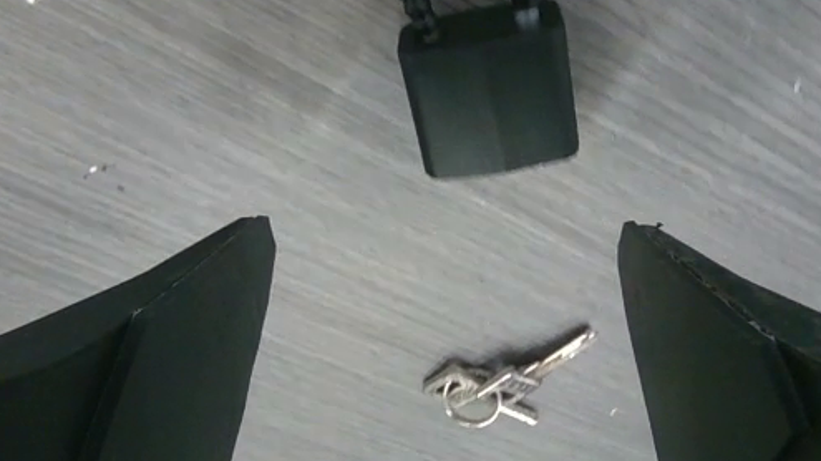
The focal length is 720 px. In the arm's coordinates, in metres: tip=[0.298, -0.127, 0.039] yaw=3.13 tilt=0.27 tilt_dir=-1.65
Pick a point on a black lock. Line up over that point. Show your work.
Black lock: pixel (488, 77)
Going straight down, the gripper lands at: (439, 152)
Error right in the image ≈ 0.010 m
Error up in the image ≈ 0.032 m
Image right, in the arm's axes = (cos(yaw), sin(yaw)) = (cos(3.13), sin(3.13)) = (-1.000, 0.012)
Image up, in the arm's axes = (-sin(yaw), cos(yaw)) = (-0.012, -1.000)
Move = error right × image right + error up × image up = 0.010 × (-1.000, 0.012) + 0.032 × (-0.012, -1.000) = (-0.010, -0.032) m
Target = tip + move = (0.298, -0.127) + (-0.010, -0.032) = (0.288, -0.159) m
Length of the move = √((-0.010)² + (-0.032)²) = 0.034 m
Lined up already (within 0.02 m)? 0.034 ≥ 0.02, so no
